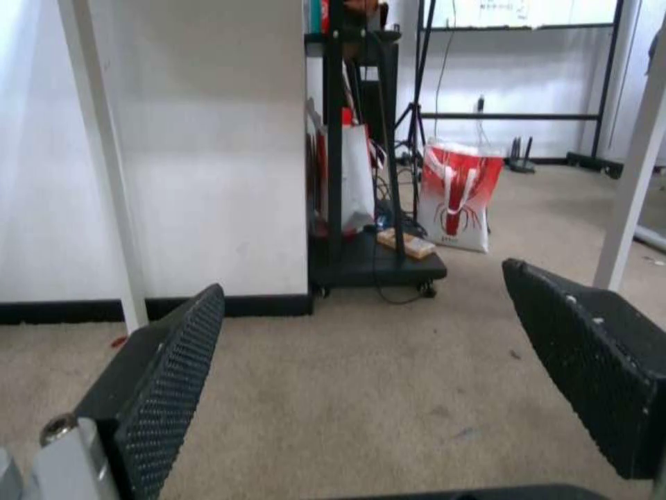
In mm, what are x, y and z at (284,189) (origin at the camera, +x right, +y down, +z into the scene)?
(-120, -125, 847)

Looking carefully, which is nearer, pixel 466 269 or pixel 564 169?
pixel 466 269

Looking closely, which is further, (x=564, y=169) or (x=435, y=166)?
(x=564, y=169)

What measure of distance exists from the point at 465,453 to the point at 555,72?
3093mm

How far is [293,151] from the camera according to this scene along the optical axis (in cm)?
82.3

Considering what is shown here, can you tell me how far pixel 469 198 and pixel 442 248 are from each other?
17.8cm

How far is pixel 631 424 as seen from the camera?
0.073 meters

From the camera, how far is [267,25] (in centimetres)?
74.5

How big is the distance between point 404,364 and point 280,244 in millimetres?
383

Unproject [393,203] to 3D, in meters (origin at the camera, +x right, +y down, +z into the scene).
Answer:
(0.179, -0.118, 1.000)

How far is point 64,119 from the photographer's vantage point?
2.527 ft

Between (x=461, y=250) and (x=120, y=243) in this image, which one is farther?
(x=461, y=250)

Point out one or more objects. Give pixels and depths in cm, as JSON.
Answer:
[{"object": "black cart", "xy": [367, 256], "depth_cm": 106.6}]

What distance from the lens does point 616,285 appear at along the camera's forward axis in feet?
2.829

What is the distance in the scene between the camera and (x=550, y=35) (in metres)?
2.700

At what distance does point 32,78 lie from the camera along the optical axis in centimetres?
74.2

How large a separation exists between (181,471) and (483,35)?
9.950ft

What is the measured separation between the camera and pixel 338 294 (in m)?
1.042
